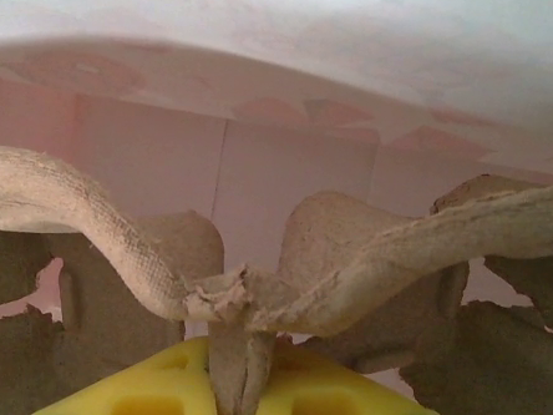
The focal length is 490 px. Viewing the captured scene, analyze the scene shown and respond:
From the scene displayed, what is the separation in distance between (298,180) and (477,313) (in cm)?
10.4

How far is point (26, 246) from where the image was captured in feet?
0.370

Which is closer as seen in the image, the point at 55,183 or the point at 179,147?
the point at 55,183

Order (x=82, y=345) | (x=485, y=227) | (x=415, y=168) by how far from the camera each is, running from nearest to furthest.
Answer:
(x=485, y=227), (x=82, y=345), (x=415, y=168)

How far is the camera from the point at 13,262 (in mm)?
112

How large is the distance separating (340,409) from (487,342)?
0.064 m

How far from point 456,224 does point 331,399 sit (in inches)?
1.20

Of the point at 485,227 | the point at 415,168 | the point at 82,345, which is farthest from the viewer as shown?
the point at 415,168

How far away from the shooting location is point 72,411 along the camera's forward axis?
6.5 centimetres

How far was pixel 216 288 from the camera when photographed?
71mm

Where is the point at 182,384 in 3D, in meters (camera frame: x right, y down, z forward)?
(-0.014, 0.026, 0.074)

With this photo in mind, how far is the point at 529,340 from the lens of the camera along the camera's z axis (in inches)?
4.58

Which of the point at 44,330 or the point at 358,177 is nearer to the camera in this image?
the point at 44,330

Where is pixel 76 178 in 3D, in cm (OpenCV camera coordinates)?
(-3.0, -0.4, 7.1)

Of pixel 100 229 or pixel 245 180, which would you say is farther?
pixel 245 180

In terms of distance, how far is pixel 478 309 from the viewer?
124mm

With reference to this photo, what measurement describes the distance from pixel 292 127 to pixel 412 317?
0.356 ft

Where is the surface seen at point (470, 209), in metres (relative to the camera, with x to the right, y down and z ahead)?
(0.026, 0.000, 0.067)

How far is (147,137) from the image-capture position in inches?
8.51

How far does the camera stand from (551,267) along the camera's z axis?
11.0cm

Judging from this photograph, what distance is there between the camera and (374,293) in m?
0.069

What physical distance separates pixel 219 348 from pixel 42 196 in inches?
1.39
